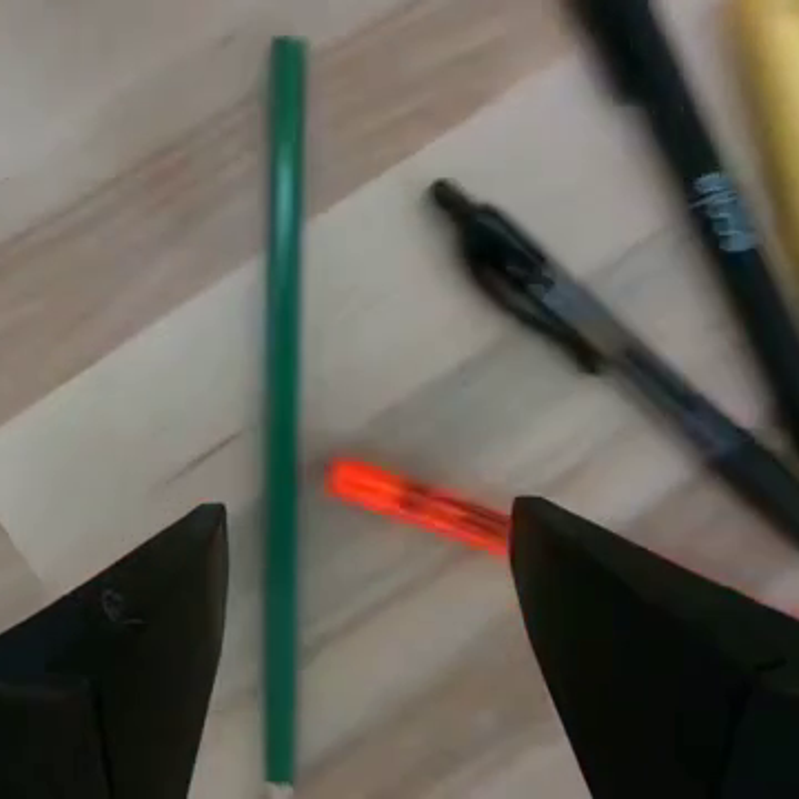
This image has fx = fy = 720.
Question: To put the green pencil at pixel (282, 400) on the opposite side of the red pen at pixel (416, 509) in the camera's view, should it be moved right or left?
Answer: Right.

Question: An instruction says 'move ___ from the red pen at pixel (416, 509) to reach the green pencil at pixel (282, 400)' in the camera's view. Which word would make it wrong, right or left?
Answer: Right.

